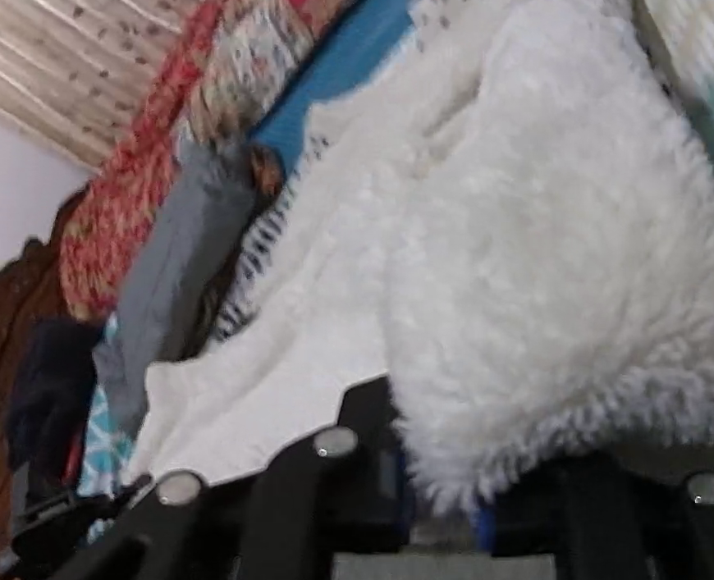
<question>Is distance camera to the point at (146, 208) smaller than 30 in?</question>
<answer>No.</answer>
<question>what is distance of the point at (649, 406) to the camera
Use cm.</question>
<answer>7.5 cm.</answer>
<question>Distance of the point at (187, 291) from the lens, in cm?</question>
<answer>66.5 cm.</answer>
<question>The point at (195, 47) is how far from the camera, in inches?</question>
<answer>49.0 in.</answer>
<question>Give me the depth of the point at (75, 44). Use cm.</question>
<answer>144.1 cm.</answer>
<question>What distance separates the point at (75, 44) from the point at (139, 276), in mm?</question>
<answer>1256 mm.</answer>
